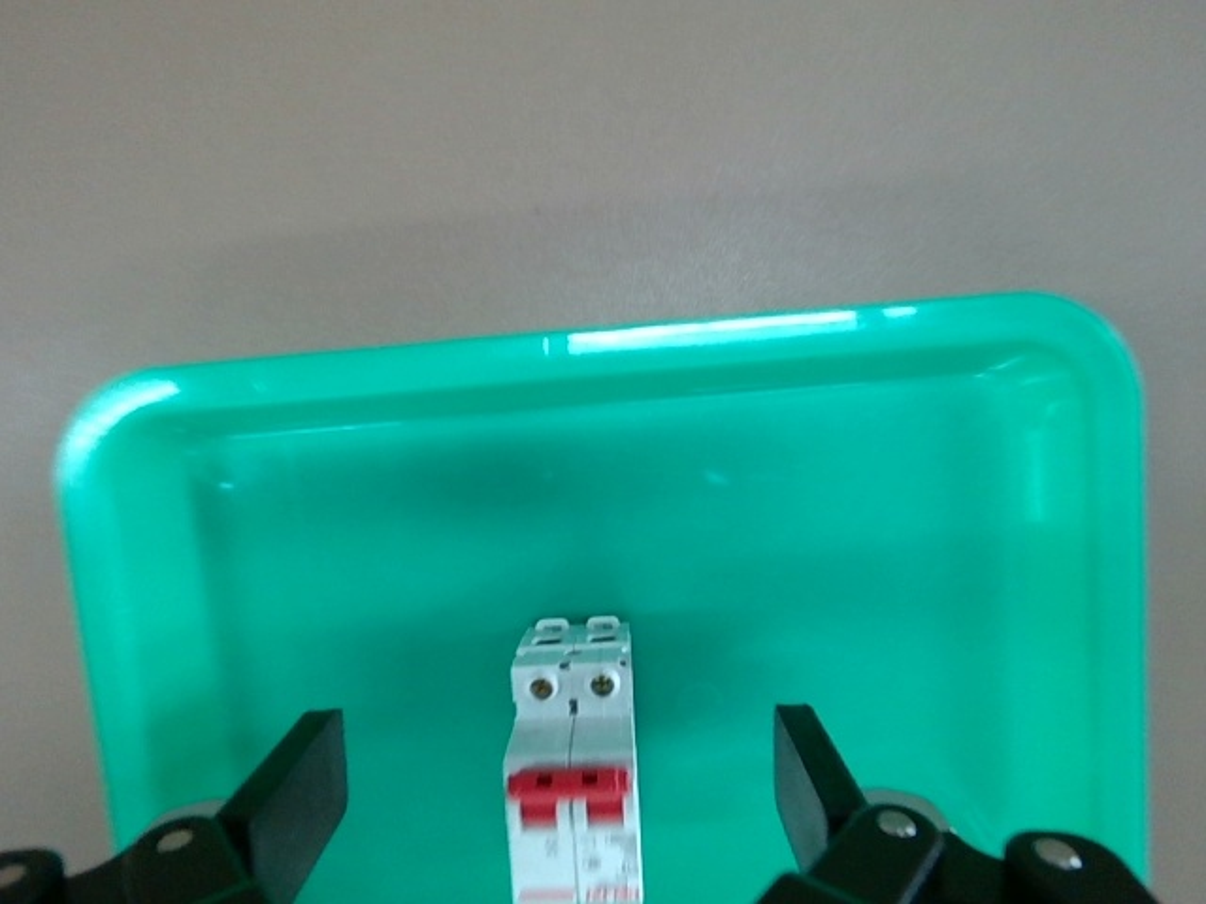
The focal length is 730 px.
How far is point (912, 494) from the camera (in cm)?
24.6
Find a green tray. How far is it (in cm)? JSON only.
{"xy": [860, 513], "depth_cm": 24.7}
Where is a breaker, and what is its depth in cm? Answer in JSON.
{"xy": [571, 752], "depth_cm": 19.8}
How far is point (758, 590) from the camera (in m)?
0.25
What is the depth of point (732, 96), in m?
0.23
